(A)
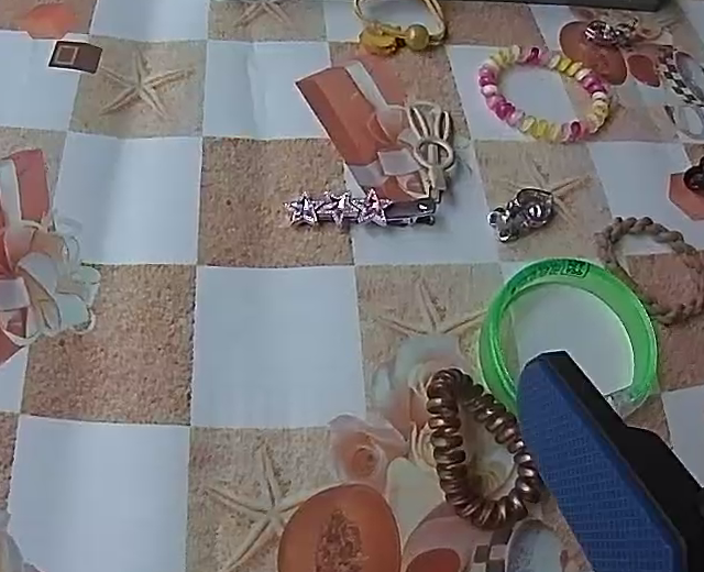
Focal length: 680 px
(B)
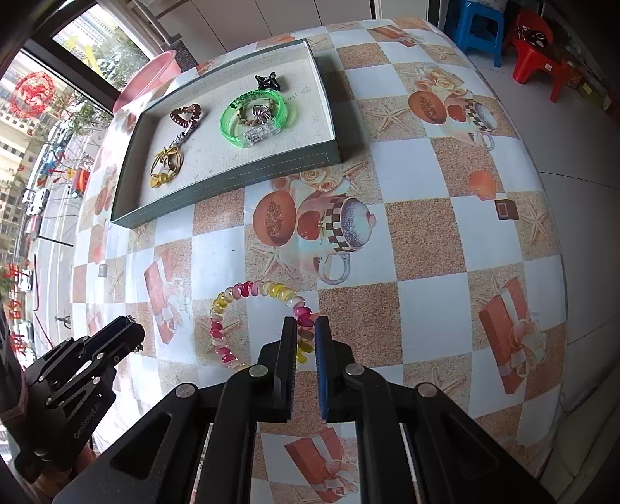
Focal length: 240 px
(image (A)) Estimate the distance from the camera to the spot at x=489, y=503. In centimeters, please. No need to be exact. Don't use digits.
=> twenty-three centimetres
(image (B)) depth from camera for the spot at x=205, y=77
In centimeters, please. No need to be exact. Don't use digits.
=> twenty-four centimetres
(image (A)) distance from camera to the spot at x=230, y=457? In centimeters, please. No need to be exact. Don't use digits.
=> twenty-three centimetres
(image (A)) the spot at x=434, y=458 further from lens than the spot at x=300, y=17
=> no
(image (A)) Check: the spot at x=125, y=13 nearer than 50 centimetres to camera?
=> yes
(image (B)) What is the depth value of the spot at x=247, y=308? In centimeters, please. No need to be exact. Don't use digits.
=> twenty centimetres
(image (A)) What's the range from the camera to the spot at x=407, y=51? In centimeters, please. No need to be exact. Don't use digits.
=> thirty-four centimetres
